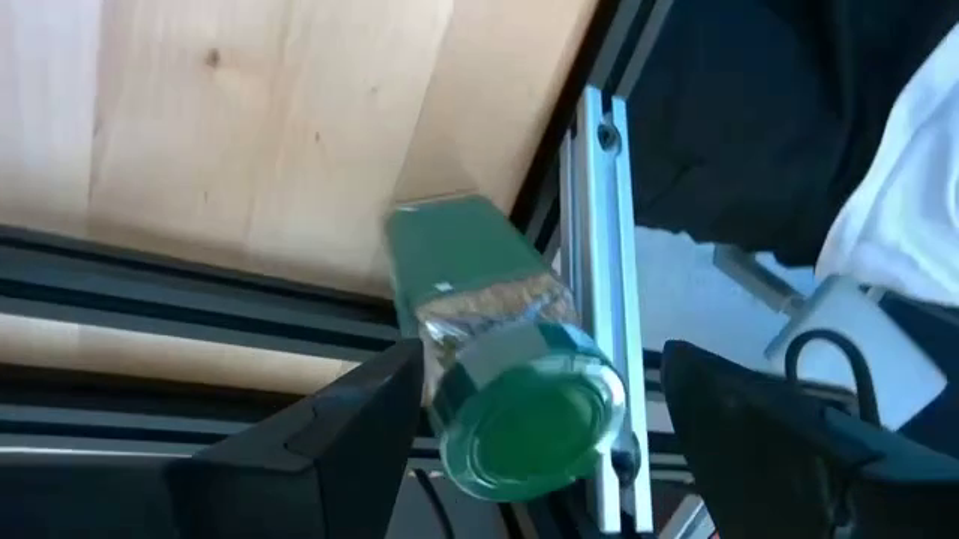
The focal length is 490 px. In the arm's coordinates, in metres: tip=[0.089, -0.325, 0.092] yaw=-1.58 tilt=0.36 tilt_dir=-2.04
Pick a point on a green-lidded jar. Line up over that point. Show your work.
Green-lidded jar: pixel (502, 373)
Where the gripper would land: (528, 360)
Gap right in the picture ~ -0.008 m
Gap up in the picture ~ 0.003 m
Picture right, in the arm's axes = (cos(yaw), sin(yaw)) = (cos(-1.58), sin(-1.58)) = (-0.009, -1.000)
Picture up, in the arm's axes = (-sin(yaw), cos(yaw)) = (1.000, -0.009)
Move = gap right * picture right + gap up * picture up = -0.008 * (-0.009, -1.000) + 0.003 * (1.000, -0.009) = (0.003, 0.008) m
New position = tip + move = (0.089, -0.325) + (0.003, 0.008) = (0.092, -0.317) m
Distance to move = sqrt(0.003**2 + 0.008**2) = 0.009 m
Lined up to begin with (within 0.02 m)? 0.009 < 0.02, so yes
